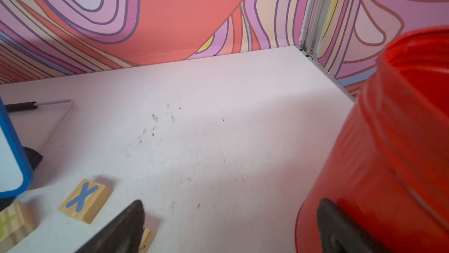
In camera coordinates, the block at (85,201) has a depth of 17.5 cm.
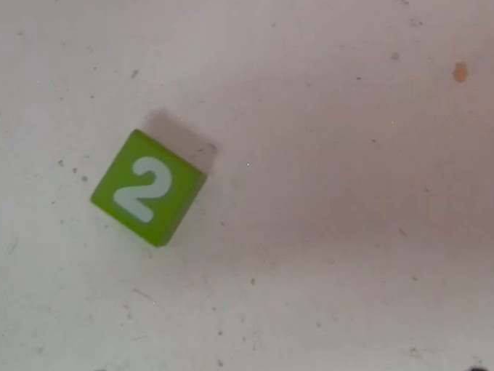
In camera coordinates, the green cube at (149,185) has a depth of 17.8 cm.
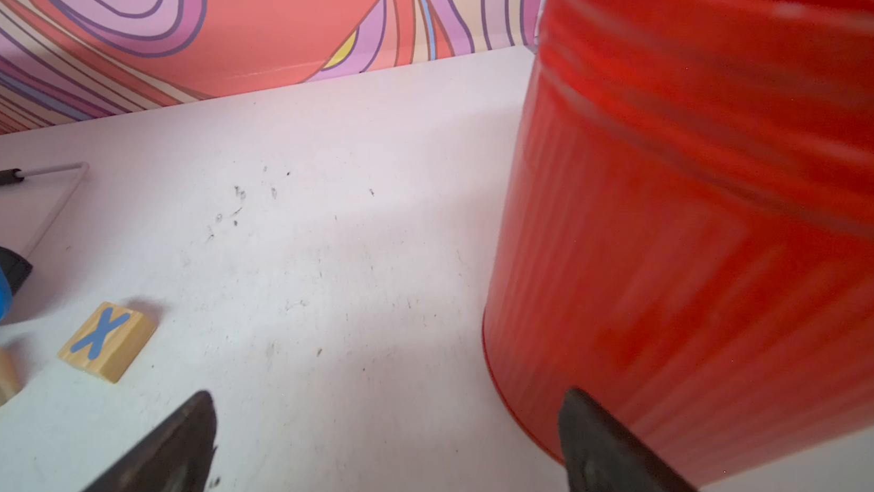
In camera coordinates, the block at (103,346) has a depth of 17.9 cm.
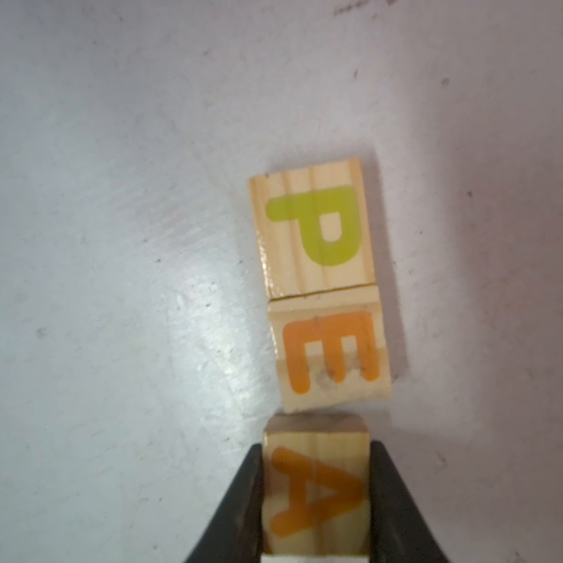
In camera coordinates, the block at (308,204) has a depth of 8.1 cm.
